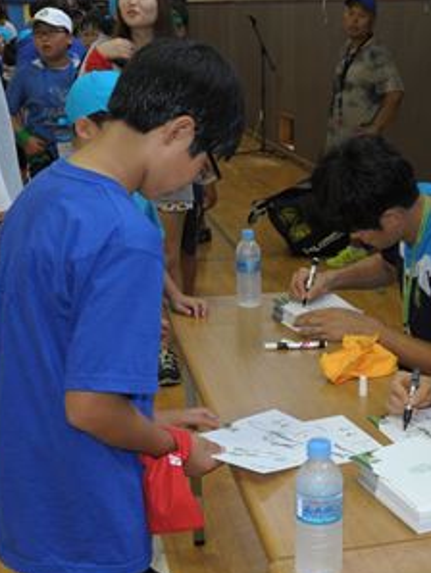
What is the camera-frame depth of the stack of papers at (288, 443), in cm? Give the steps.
Edges: (217, 458), (371, 436)
Physical span across the line of sight ≈ 29.9 cm
Span in the image = √((371 - 217)² + (458 - 436)²) = 156 px
Focal length ≈ 860 px
Depth = focal length × physical span / span in the image = 860 × 29.9 / 156 = 164.8 cm
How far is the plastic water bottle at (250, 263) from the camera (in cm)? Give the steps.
Edges: (248, 228), (248, 307)
Physical span across the line of sight ≈ 23.4 cm
Span in the image = 307 - 228 = 79 px
Depth = focal length × physical span / span in the image = 860 × 23.4 / 79 = 254.7 cm
